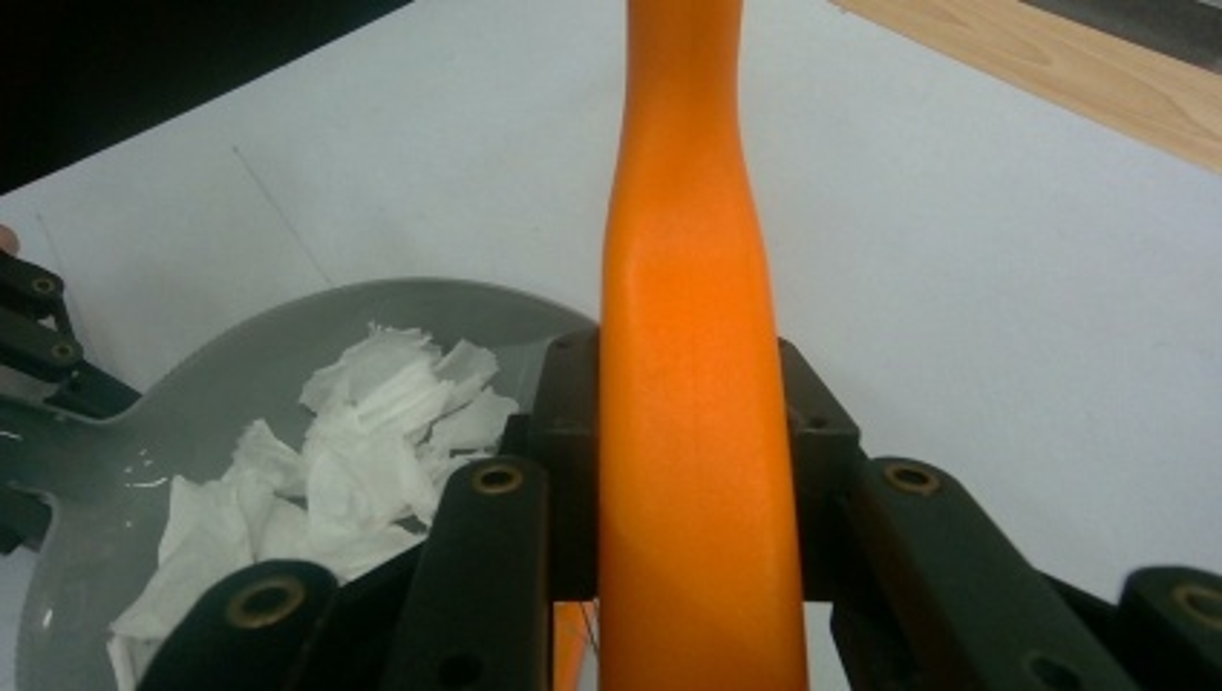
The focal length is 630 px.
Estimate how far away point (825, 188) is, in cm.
26.4
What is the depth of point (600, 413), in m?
0.08
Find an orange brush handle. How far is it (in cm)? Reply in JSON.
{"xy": [698, 531], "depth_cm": 7.0}
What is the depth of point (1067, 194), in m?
0.25
